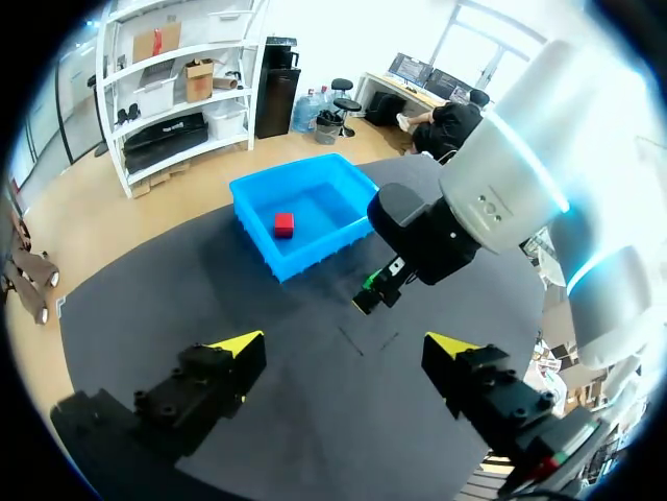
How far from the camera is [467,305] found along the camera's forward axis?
15.04 inches

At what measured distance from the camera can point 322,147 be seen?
1865 millimetres

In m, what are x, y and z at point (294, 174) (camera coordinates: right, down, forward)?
(-0.088, -0.144, 0.369)

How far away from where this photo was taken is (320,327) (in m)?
0.287

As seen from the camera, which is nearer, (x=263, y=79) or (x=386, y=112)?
(x=263, y=79)

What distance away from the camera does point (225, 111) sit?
124.2cm

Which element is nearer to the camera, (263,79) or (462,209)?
(462,209)

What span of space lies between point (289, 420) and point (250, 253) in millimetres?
246

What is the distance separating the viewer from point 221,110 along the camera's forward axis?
4.056ft

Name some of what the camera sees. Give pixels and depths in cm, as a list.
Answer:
- blue plastic box (328, 242): 29.6 cm
- red cube (283, 223): 32.5 cm

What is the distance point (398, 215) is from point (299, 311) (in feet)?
0.599

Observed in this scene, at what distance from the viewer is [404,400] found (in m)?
0.255

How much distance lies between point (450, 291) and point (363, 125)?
2657mm

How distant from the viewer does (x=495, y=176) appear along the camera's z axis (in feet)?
0.373

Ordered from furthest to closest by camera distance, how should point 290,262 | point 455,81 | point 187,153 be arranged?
point 455,81 > point 187,153 > point 290,262

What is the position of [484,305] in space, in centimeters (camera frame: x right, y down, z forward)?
(30.3, 10.8, 39.5)

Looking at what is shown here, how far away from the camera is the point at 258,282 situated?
298 mm

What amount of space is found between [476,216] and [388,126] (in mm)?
3144
